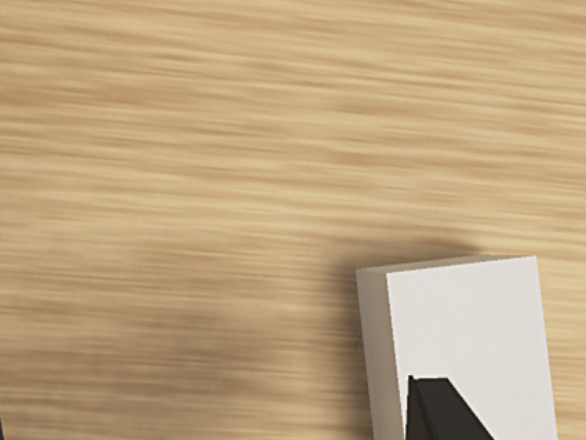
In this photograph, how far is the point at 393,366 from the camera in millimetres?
171

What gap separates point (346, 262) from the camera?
0.635ft

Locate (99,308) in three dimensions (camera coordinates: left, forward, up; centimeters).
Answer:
(4.3, 18.3, -2.0)

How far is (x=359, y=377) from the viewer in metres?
0.193

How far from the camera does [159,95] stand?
7.36 inches

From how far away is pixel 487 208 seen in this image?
20.0 centimetres

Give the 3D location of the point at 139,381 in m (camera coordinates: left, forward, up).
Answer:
(0.035, 0.184, -0.036)

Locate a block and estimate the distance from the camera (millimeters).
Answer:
[468,346], 171 millimeters

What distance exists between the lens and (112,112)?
18.5 centimetres

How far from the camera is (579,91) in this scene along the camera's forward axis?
205 mm

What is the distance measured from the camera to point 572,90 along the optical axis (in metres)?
0.205
